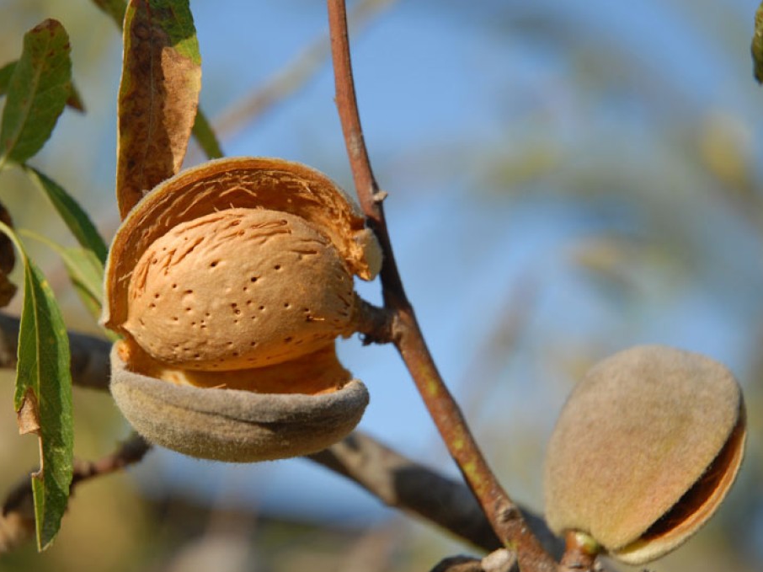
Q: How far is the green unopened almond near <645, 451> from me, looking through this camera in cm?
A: 22.8
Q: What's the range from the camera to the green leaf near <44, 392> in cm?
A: 21.0
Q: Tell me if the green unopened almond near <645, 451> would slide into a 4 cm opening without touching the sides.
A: Yes
